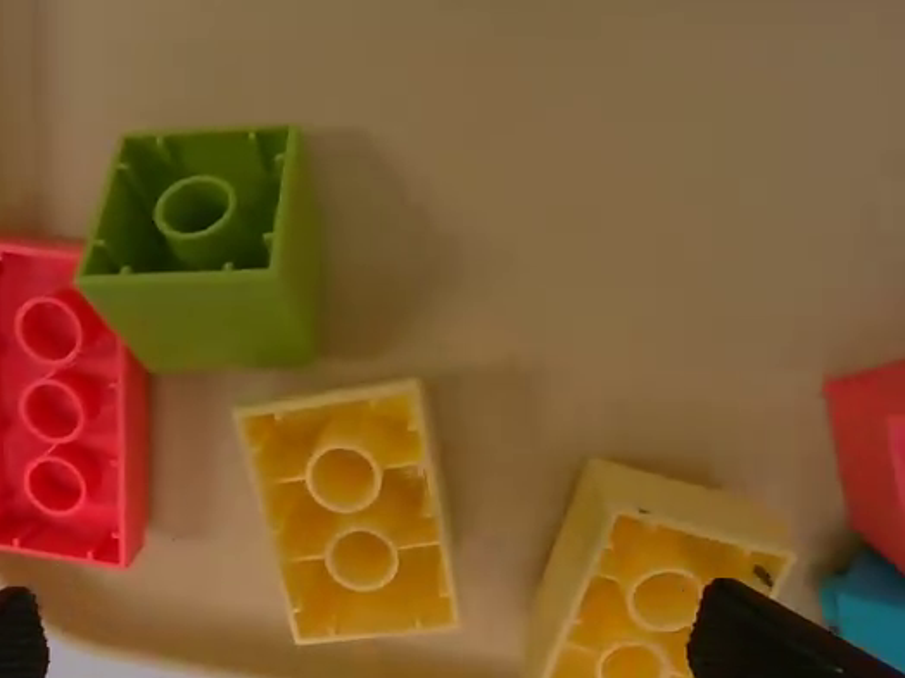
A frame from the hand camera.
Question: From the camera's viewpoint, should the green block at <197, 207> be moved right or left to close the sideways gap to the yellow brick at <646, 539>?
Answer: right

Question: Which direction, left or right, would a camera pan that heads away from the yellow brick at <646, 539>?
Answer: left

Question: If the narrow red block at <59, 395> were knocked directly away from the green block at <197, 207>, would it slide toward the left or right edge of the picture?
Answer: left

Question: With the camera turning rightward, would whatever is at the centre of the current view leave the shot later or earlier than the narrow red block at <59, 395>?
Answer: later

